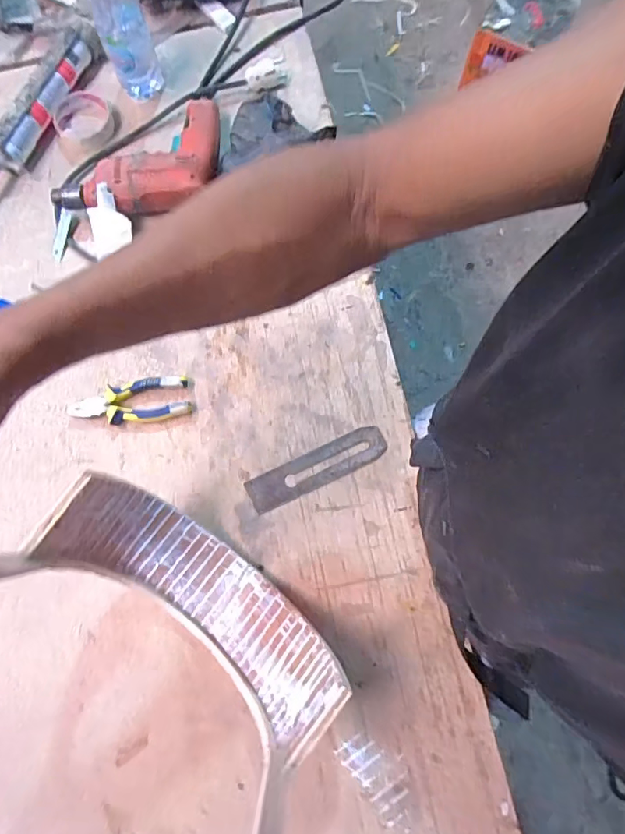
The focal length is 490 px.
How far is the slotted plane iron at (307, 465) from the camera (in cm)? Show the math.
Opposite edges: (250, 500), (383, 436)
Physical span across the view: about 18.7 cm
Apparent span = sqrt((383 - 250)^2 + (500 - 436)^2) = 148 px
Distance from the camera = focal length * physical span / apparent span = 490 * 18.7 / 148 = 61.9 cm
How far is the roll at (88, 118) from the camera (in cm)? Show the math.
Opposite edges: (53, 121), (115, 121)
Physical span across the view: about 9.1 cm
Apparent span = 115 - 53 = 62 px
Distance from the camera = focal length * physical span / apparent span = 490 * 9.1 / 62 = 71.9 cm
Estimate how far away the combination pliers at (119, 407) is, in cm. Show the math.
Opposite edges: (68, 413), (193, 402)
Physical span across the view: about 16.4 cm
Apparent span = sqrt((193 - 68)^2 + (413 - 402)^2) = 125 px
Distance from the camera = focal length * physical span / apparent span = 490 * 16.4 / 125 = 64.3 cm
